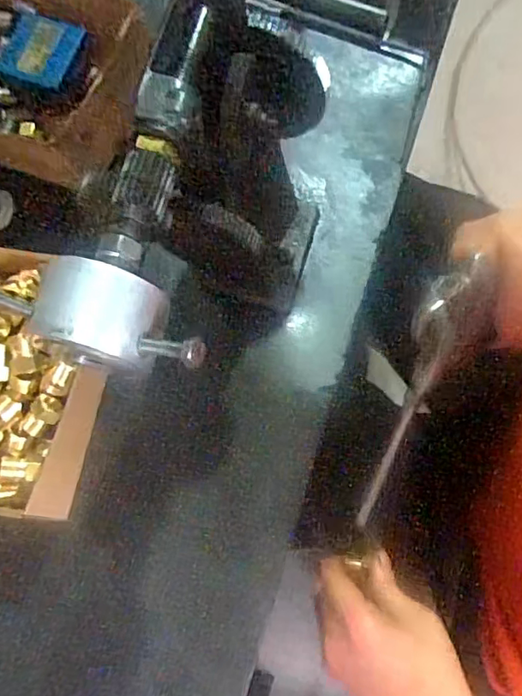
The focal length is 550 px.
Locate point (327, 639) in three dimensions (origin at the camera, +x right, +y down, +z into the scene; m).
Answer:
(0.039, 0.170, 0.302)

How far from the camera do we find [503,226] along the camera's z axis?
31.3 cm

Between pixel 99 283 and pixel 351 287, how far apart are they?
0.23 meters

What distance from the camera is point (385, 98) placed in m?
0.44

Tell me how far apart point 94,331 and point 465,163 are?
1230 mm

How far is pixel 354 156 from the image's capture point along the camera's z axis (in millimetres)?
425

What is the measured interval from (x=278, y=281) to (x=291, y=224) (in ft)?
0.14

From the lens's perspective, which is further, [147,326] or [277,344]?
[277,344]

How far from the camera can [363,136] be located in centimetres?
43.1

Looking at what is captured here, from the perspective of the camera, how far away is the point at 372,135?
17.03 inches

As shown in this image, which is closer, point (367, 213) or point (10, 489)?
point (10, 489)

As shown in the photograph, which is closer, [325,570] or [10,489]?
[10,489]

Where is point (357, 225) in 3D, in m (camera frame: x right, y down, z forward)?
(0.070, -0.086, 0.403)

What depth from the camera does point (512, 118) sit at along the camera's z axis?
4.106 feet

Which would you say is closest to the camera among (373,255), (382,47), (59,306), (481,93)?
(59,306)

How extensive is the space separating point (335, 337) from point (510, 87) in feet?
3.73

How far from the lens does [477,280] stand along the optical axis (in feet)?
0.95

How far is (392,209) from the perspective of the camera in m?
0.41

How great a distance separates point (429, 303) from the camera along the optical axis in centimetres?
28.9

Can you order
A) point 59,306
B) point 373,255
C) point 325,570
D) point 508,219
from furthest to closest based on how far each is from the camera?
point 373,255, point 325,570, point 508,219, point 59,306

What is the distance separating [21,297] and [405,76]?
327 mm

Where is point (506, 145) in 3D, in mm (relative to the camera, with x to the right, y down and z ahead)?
(544, -443, 1254)

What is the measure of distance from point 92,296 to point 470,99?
1.26 m
